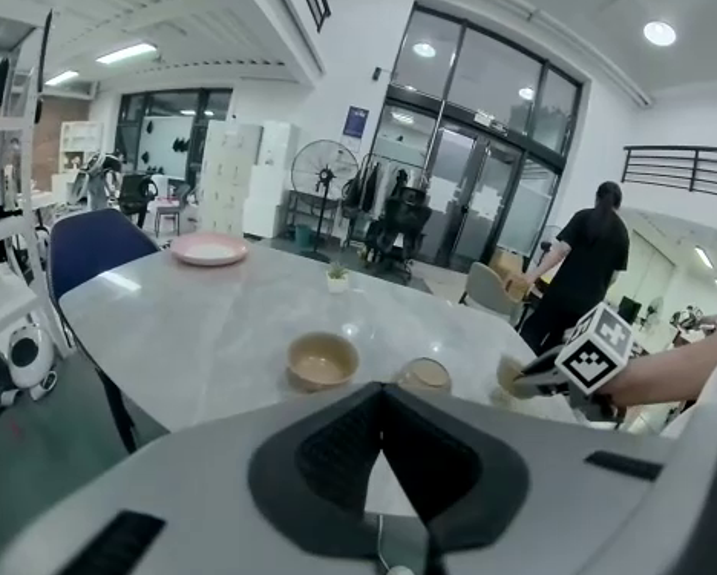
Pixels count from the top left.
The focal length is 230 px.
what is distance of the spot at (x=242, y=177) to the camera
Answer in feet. 10.0 feet
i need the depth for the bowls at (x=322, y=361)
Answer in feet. 1.3 feet
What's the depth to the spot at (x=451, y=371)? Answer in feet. 1.5 feet
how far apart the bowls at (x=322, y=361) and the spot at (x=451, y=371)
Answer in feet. 0.9 feet
